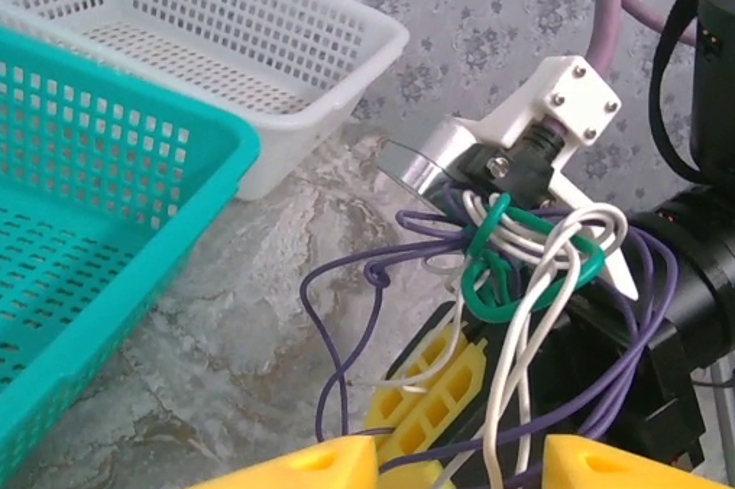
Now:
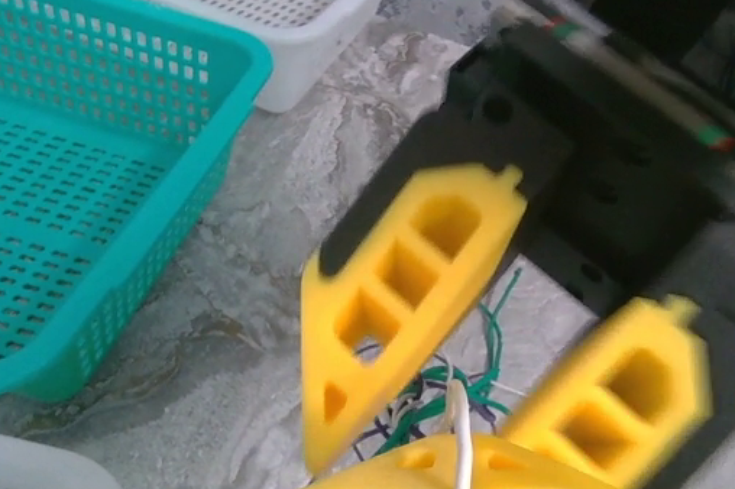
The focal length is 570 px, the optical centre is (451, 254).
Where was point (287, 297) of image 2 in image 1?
[248, 397]
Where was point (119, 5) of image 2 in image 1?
[98, 74]
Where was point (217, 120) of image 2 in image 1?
[199, 198]
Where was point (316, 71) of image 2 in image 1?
[290, 163]
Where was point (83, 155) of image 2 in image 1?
[25, 228]
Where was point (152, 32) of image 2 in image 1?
[131, 106]
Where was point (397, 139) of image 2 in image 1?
[370, 236]
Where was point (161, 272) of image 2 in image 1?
[103, 364]
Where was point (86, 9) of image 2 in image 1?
[60, 76]
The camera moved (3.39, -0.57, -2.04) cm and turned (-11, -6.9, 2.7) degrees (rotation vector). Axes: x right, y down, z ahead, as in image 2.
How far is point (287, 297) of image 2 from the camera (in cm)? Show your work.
Same point in image 1: (248, 397)
Lens distortion: small
Without the rotation = (248, 397) rotated by (11, 6.9, -2.7) degrees = (331, 289)
Shift in x = 331 - 287 = 44 px
Pixels from centre = 331 - 451 = -120 px
Depth = (focal length × move right - pixels from centre × move ahead) / shift = (570 × 3.39 - (-120) × (-2.04)) / 44 = (1932.3 - 244.8) / 44 = 1687.5 / 44 = 38.4 cm
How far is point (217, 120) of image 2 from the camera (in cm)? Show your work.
Same point in image 1: (199, 198)
Lens distortion: small
Without the rotation = (199, 198) rotated by (11, 6.9, -2.7) degrees = (265, 100)
Shift in x = 265 - 217 = 48 px
Pixels from centre = 265 - 451 = -186 px
Depth = (focal length × move right - pixels from centre × move ahead) / shift = (570 × 3.39 - (-186) × (-2.04)) / 48 = (1932.3 - 379.44) / 48 = 1552.86 / 48 = 32.4 cm
